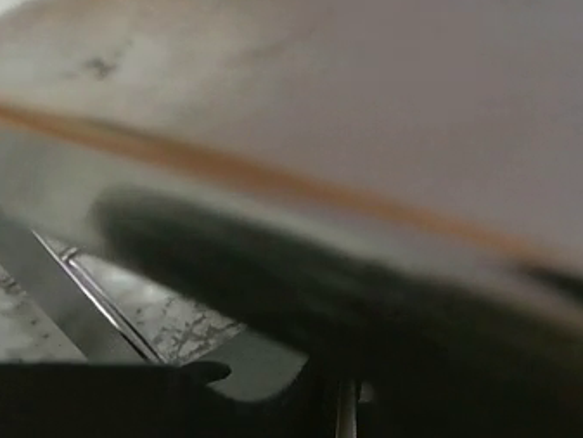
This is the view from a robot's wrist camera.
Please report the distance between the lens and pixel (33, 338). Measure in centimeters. ~18.5 centimeters.
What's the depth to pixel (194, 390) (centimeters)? ~3.8 centimeters.
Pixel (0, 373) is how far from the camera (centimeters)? ~3.7 centimeters.
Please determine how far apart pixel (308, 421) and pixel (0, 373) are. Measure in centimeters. ~2.6 centimeters.
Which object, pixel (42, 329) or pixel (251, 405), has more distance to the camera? Pixel (42, 329).
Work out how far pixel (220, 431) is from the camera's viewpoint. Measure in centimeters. ~4.4 centimeters.
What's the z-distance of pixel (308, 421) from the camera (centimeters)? ~5.6 centimeters.
